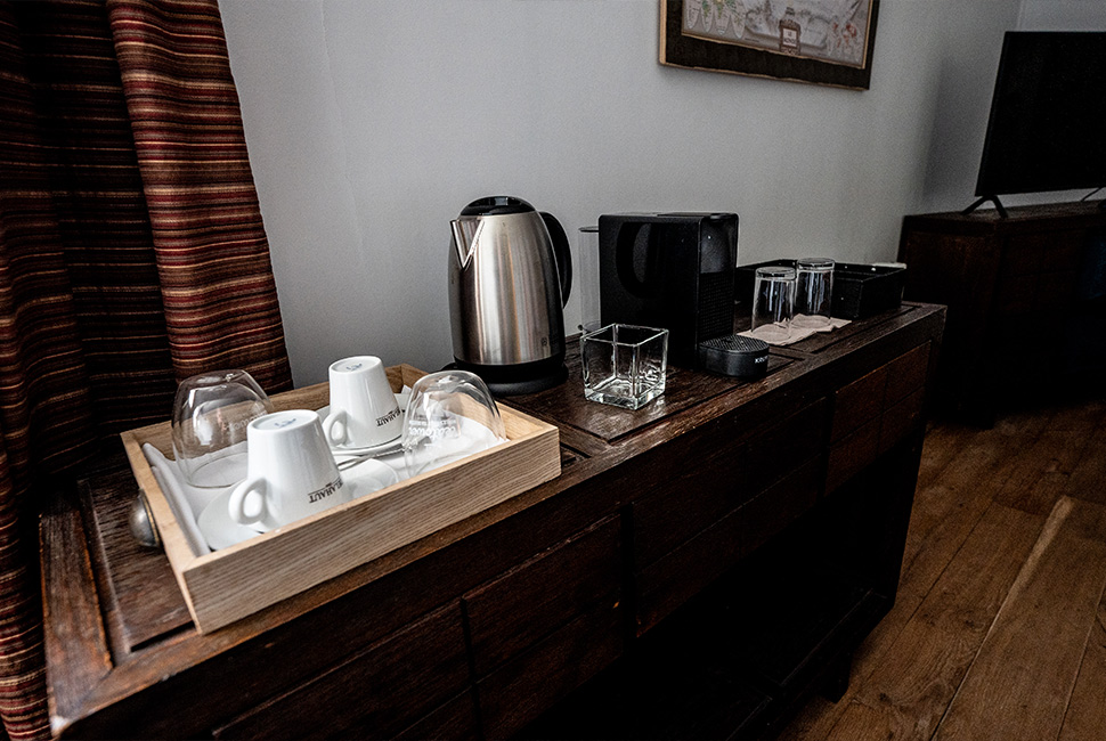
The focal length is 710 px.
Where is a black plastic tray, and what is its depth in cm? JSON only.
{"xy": [847, 287], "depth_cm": 118.0}
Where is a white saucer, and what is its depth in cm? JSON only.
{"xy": [238, 534], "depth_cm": 55.2}
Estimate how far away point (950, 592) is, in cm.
147.9
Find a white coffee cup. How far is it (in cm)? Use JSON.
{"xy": [286, 472], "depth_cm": 55.1}
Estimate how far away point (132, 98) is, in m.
0.660
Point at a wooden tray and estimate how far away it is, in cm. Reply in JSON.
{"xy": [348, 522], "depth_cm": 52.3}
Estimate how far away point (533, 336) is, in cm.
83.4
